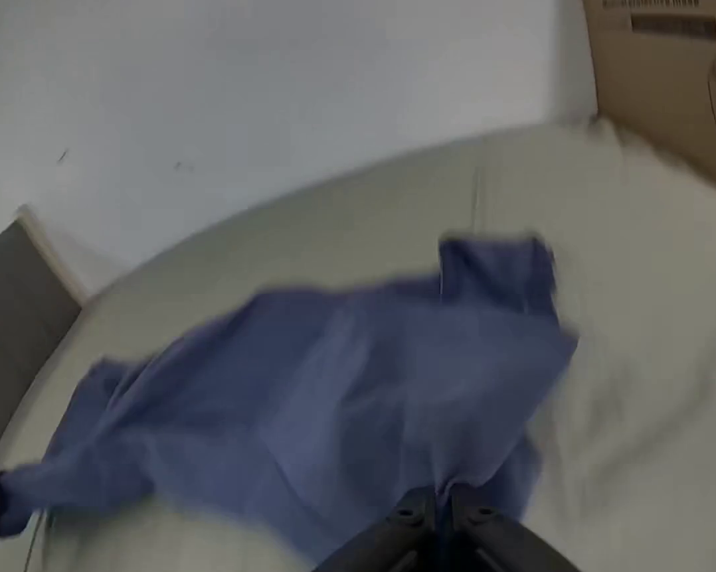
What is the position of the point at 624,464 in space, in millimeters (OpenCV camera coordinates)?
(137, 92, 147)

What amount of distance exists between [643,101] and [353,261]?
1.820ft

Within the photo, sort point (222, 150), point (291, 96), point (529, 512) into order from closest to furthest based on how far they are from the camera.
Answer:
point (529, 512) < point (291, 96) < point (222, 150)

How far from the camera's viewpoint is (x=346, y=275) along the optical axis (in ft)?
1.371

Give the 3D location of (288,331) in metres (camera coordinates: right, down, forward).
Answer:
(-0.053, 0.033, 0.284)

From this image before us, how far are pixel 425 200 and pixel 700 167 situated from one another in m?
0.402

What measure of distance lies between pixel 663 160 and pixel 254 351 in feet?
1.864

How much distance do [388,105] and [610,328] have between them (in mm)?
653

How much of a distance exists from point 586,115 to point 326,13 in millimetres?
569

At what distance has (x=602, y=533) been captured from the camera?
12.5 centimetres

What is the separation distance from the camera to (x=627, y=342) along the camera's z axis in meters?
0.207

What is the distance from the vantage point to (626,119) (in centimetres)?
54.5

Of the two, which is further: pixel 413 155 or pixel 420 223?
pixel 413 155

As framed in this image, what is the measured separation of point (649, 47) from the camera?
0.389 metres

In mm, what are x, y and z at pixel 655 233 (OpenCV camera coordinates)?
(281, -62, 284)

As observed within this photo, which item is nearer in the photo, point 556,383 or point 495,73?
point 556,383

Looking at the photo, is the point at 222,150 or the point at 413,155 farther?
the point at 222,150

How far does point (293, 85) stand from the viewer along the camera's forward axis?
0.715m

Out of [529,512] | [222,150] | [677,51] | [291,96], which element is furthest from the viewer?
[222,150]

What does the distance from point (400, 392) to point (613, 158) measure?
48.5 cm

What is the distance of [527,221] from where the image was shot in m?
0.375

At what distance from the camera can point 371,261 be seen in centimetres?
42.2

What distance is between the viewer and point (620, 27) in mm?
446
